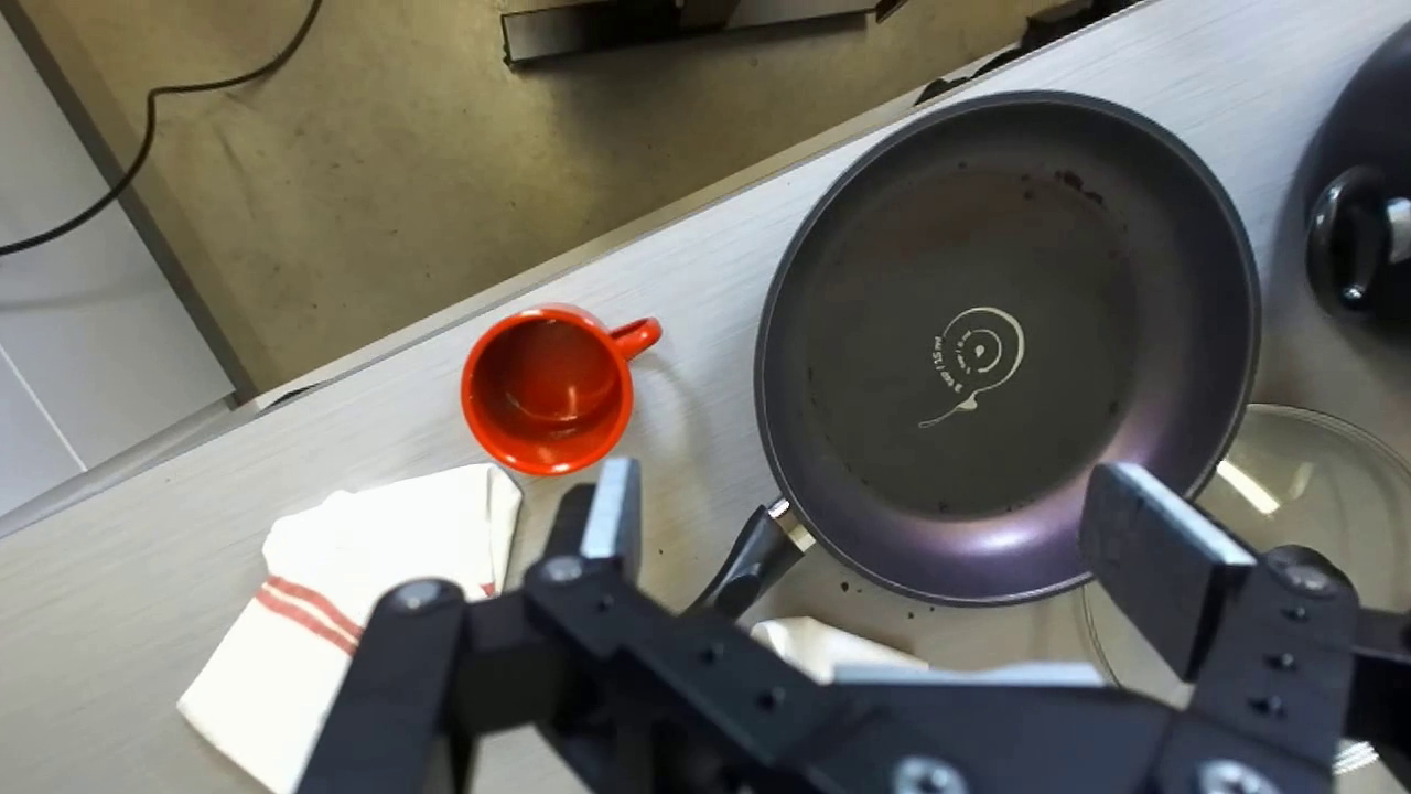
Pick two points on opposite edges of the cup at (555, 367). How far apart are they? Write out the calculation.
True size ≈ 9.9 cm
Edge pixels: (518, 470), (578, 307)
Size in the image = √((578 − 518)² + (470 − 307)²) = 174 px
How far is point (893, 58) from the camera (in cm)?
143.6
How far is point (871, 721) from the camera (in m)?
0.079
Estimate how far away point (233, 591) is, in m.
0.540
